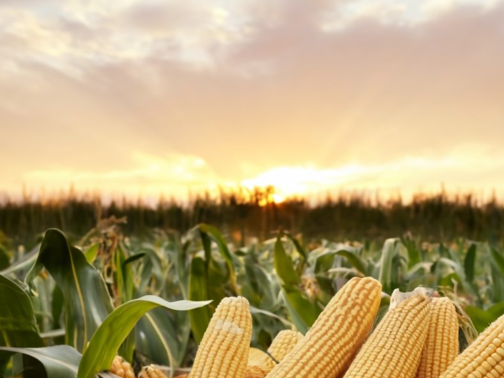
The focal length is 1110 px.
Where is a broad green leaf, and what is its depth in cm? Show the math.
Location: (119, 333)
Endpoints: (77, 375), (208, 301)
Span in the image = √((208 − 77)² + (375 − 301)²) = 150 px
Physical span ≈ 13.7 cm
Distance = focal length × physical span / span in the image = 1110 × 13.7 / 150 = 101.4 cm
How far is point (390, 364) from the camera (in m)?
0.91
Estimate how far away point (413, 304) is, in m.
0.96
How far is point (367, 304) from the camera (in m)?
0.99
